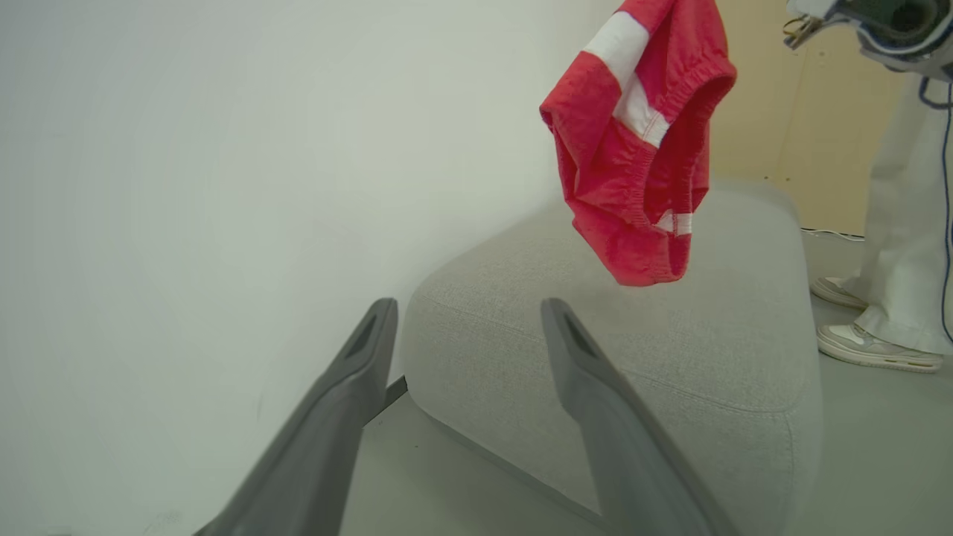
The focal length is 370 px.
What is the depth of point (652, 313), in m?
0.43
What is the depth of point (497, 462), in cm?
64.6
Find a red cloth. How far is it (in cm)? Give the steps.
Position in the image: (627, 109)
Endpoints: (540, 110), (707, 152)
Size in the image = sqrt((707 - 540)**2 + (152 - 110)**2) = 172 px
Real size ~ 14.1 cm
Distance from the camera = focal length * real size / size in the image = 370 * 14.1 / 172 = 30.3 cm
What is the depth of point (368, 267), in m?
0.66
